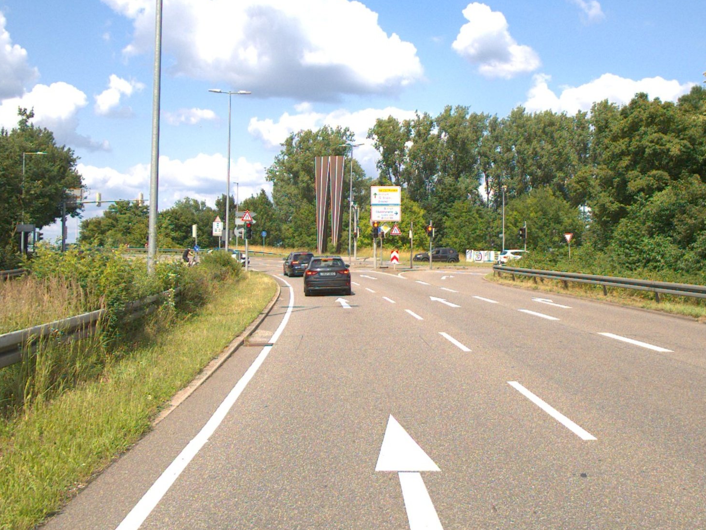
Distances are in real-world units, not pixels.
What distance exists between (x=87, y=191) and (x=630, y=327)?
6766 centimetres

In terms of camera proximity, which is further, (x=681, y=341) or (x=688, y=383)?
(x=681, y=341)

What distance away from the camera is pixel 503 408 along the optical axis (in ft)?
25.6

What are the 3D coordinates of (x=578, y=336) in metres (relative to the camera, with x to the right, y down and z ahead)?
(4.29, 1.28, 14.70)

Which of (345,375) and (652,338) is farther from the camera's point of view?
(652,338)

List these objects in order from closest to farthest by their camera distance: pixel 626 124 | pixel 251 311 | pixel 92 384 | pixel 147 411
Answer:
pixel 147 411 < pixel 92 384 < pixel 251 311 < pixel 626 124

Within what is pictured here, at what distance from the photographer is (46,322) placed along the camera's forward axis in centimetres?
773

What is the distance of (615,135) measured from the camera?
1804 inches

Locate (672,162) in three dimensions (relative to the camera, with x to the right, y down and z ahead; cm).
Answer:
(1936, -591, 4667)

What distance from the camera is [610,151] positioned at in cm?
4724

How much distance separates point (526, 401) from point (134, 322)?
6134 mm

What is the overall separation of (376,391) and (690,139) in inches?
1562

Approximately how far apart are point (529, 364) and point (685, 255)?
19.8 metres

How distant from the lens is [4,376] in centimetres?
695

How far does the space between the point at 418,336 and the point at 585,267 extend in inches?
787

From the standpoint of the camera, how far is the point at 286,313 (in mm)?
20057

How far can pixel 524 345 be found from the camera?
43.2ft

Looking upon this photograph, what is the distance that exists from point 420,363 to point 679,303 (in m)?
12.6

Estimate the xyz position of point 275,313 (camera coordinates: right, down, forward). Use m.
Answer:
(-1.98, 1.20, 20.10)

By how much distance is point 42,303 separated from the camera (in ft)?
28.4

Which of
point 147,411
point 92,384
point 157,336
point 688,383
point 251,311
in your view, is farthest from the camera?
point 251,311

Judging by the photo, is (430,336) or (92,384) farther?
(430,336)

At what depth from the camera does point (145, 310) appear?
12.4 meters
